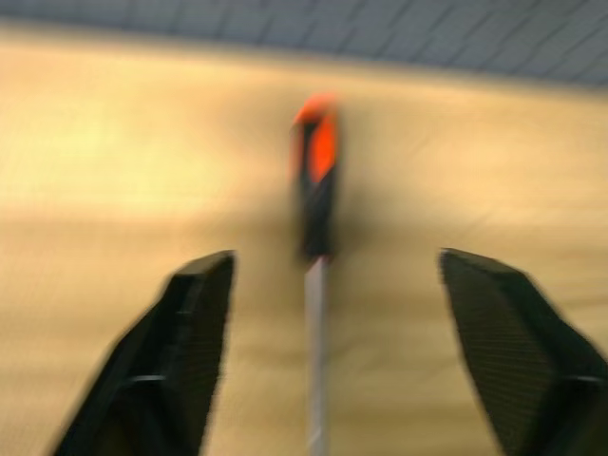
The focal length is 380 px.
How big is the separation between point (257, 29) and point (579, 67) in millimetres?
221

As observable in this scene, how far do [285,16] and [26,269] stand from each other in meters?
0.19

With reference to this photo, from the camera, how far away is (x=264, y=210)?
0.20 metres

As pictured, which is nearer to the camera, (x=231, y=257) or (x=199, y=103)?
(x=231, y=257)

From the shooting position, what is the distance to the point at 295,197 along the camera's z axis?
20.6 cm

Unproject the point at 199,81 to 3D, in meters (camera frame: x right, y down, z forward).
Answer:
(-0.063, -0.090, 0.224)

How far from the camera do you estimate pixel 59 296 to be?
17.1 cm

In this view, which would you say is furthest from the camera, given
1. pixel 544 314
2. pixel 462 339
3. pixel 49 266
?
pixel 49 266

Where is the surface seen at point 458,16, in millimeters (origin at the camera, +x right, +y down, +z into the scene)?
(90, -125, 216)

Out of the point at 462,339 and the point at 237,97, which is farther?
the point at 237,97

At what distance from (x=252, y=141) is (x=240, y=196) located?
0.117ft

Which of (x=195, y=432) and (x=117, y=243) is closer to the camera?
(x=195, y=432)

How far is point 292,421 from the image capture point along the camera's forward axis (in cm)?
16.7

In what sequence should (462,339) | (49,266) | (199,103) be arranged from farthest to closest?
(199,103), (49,266), (462,339)

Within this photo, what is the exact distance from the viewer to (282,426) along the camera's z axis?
165 millimetres

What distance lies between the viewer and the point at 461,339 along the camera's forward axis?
0.303 feet

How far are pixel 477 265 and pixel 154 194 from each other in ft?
0.53

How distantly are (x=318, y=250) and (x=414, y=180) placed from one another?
0.09m

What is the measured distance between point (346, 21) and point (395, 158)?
0.09m

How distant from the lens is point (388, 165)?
22.6cm

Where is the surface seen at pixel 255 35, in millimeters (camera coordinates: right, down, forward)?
(-31, -122, 232)

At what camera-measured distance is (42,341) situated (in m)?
0.16

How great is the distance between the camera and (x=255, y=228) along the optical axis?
7.72 inches
